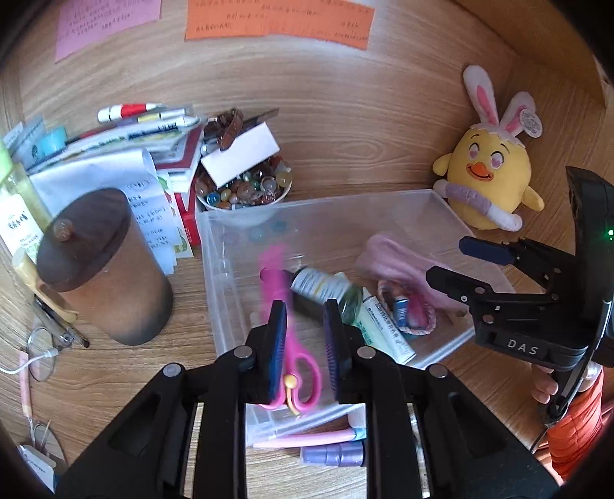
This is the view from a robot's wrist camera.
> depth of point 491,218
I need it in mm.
262 millimeters
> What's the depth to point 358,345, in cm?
8.4 centimeters
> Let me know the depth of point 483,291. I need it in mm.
119 millimeters
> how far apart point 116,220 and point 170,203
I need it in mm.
73 millimeters
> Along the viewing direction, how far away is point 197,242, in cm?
23.0 centimeters
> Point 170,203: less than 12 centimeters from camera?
no
